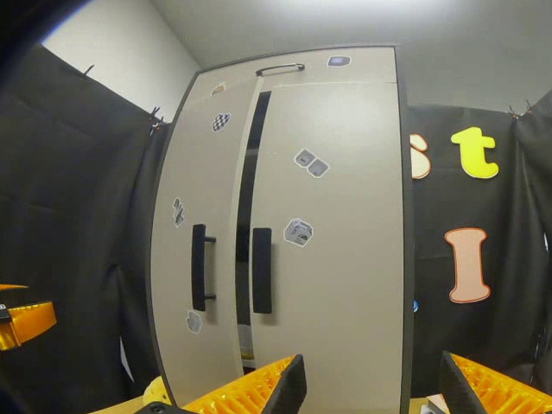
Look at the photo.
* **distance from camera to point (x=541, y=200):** 68.5 cm
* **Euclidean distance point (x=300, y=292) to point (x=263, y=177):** 22.3 cm
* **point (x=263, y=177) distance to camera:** 47.6 cm
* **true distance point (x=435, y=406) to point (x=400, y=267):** 52.1 cm
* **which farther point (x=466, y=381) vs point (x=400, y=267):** point (x=400, y=267)
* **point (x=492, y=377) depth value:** 7.1 cm
